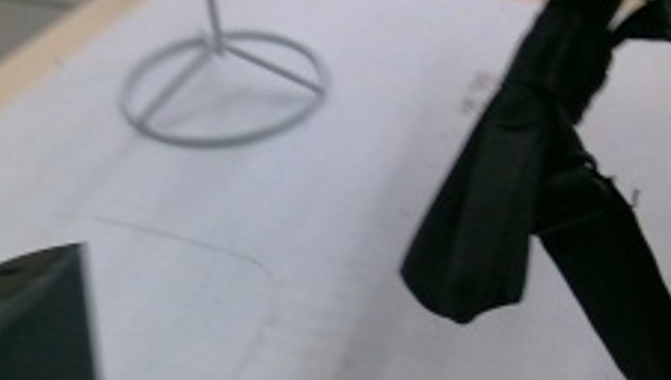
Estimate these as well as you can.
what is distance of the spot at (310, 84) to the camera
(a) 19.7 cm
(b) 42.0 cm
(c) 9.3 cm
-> b
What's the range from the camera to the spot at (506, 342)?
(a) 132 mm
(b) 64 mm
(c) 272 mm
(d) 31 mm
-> c
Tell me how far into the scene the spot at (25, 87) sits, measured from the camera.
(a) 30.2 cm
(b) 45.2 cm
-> b
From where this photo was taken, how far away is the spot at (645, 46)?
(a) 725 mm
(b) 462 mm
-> b
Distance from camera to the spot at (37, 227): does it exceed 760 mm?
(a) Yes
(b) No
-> b
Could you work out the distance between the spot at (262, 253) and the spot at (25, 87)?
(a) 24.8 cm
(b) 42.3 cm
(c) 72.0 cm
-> a
